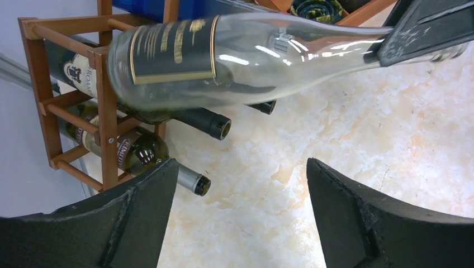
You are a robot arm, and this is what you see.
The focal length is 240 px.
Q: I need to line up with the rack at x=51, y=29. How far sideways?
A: The side offset from the fingertips to the rack at x=51, y=29 works out to 23.3 cm to the left.
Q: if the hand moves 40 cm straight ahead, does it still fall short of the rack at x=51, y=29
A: No
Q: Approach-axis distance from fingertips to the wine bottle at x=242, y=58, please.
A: Moving straight along its axis, the tool tip reaches the level of the wine bottle at x=242, y=58 after 8.3 cm.
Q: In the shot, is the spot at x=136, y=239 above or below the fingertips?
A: The spot at x=136, y=239 appears below the fingertips in the shot.
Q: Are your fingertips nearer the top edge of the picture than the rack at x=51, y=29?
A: No.
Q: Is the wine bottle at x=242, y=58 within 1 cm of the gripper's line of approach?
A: No
